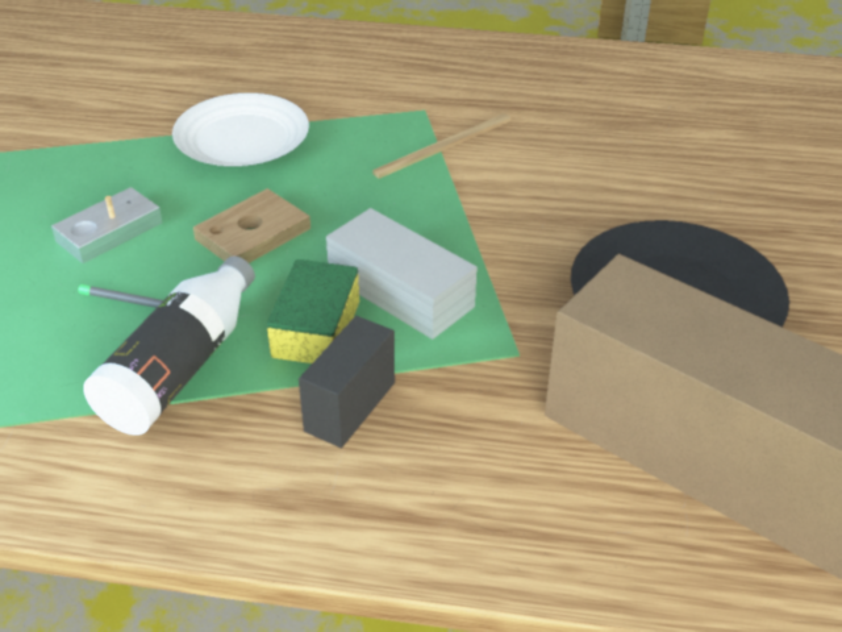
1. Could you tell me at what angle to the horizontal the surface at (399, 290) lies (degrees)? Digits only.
90
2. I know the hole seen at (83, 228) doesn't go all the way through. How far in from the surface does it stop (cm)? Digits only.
0.3
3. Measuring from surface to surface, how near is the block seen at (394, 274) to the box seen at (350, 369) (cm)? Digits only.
6.2
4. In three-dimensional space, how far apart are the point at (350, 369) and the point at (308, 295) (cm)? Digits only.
11.8
